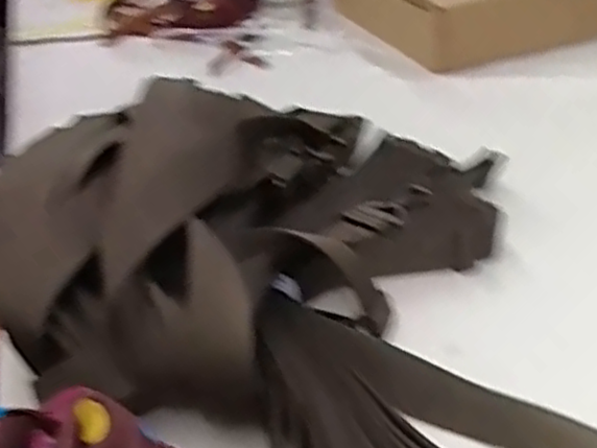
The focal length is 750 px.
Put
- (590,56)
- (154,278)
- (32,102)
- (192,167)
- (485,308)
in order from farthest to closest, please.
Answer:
(32,102) → (590,56) → (485,308) → (192,167) → (154,278)

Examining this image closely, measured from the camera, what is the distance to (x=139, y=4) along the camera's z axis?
121.8cm

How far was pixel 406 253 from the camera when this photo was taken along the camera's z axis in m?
0.56

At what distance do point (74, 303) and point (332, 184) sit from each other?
25.9 centimetres

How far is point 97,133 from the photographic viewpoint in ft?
1.94

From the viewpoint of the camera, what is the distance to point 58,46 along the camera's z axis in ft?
3.65

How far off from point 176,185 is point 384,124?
357 millimetres

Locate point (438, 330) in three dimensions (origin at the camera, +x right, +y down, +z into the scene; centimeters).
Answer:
(9.8, 7.4, 52.9)

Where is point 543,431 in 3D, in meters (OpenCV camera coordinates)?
(0.141, 0.119, 0.439)

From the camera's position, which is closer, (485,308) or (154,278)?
(154,278)

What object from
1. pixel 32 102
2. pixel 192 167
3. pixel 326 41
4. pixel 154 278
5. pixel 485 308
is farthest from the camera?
pixel 32 102

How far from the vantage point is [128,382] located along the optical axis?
436 millimetres

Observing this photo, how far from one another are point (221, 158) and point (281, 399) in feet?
0.53

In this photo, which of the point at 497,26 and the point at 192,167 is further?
the point at 497,26

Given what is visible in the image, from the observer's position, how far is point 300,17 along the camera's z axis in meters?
1.12

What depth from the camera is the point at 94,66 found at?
107.3 centimetres

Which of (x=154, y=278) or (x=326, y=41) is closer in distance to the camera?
(x=154, y=278)

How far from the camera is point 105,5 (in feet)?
3.76

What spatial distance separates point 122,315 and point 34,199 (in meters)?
0.14

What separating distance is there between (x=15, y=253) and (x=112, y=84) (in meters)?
0.66

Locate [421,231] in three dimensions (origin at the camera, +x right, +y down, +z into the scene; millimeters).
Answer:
(92, 5, 565)

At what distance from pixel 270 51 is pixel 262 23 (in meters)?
0.12

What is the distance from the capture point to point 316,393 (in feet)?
1.41
